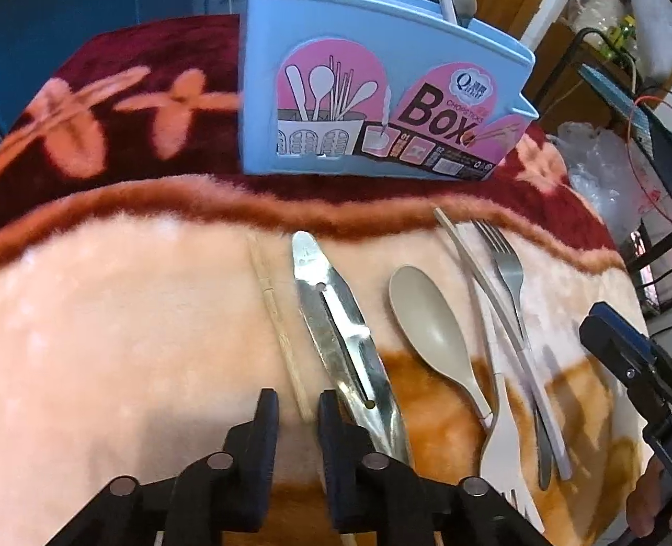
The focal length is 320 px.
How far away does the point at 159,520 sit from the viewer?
51mm

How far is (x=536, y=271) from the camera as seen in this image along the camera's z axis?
19.0cm

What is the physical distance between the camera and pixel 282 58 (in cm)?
11.4

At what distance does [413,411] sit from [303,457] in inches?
2.00

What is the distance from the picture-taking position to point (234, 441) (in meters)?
0.081

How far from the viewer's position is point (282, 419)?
113 mm

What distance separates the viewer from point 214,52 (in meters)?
0.234

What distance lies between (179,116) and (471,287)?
208 mm

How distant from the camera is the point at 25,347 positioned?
0.305 feet

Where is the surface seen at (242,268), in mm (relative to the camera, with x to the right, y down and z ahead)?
(-41, -2, 137)

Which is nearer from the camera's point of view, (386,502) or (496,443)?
(386,502)

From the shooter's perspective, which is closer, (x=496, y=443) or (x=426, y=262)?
(x=496, y=443)

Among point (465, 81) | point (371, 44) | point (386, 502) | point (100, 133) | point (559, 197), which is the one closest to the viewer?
point (386, 502)

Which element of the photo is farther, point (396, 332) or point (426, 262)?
point (426, 262)

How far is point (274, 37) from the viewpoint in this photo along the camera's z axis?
10.5 centimetres

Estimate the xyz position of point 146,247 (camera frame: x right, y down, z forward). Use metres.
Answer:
(-0.087, -0.014, 0.131)

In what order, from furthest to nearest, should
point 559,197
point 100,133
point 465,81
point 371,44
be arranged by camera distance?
point 559,197
point 100,133
point 465,81
point 371,44

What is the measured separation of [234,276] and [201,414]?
60mm

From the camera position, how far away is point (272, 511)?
95 mm

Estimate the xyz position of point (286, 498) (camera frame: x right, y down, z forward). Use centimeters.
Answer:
(-1.7, 8.4, 9.9)

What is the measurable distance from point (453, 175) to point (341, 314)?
13.9cm

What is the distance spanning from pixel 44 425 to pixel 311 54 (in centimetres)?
19.4

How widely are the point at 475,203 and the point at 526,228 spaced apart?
4.8 centimetres
